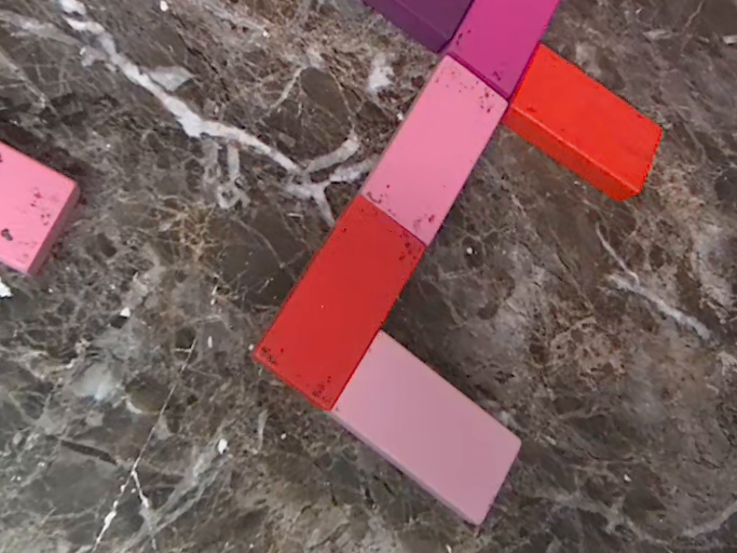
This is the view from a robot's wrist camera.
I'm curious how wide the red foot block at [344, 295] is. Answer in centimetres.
About 3.0 centimetres
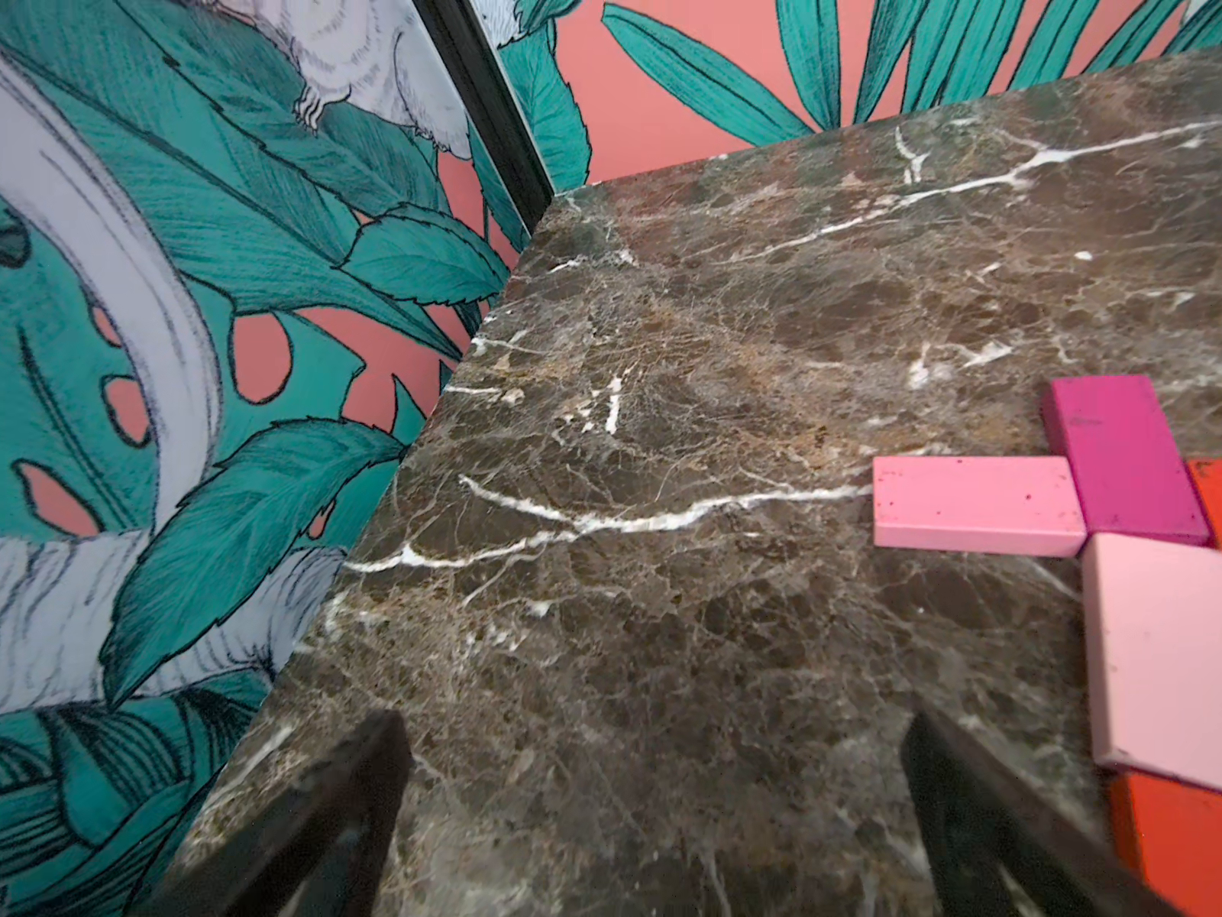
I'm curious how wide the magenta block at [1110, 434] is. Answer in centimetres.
About 3.5 centimetres
